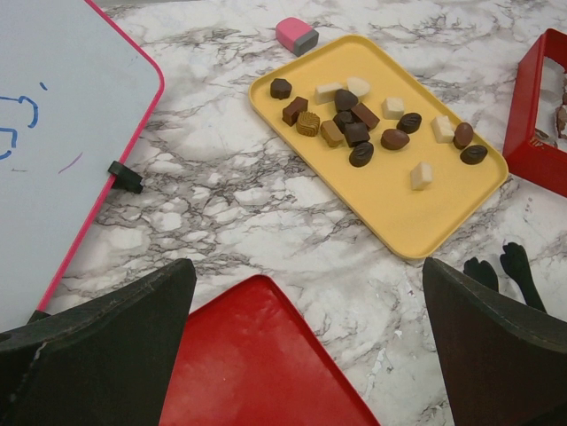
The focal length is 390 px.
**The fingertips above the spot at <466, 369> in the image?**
yes

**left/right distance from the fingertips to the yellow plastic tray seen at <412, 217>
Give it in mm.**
111 mm to the right

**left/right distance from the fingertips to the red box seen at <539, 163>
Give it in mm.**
283 mm to the right

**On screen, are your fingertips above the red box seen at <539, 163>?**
no

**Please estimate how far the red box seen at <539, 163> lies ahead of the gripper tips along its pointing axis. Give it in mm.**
282 mm

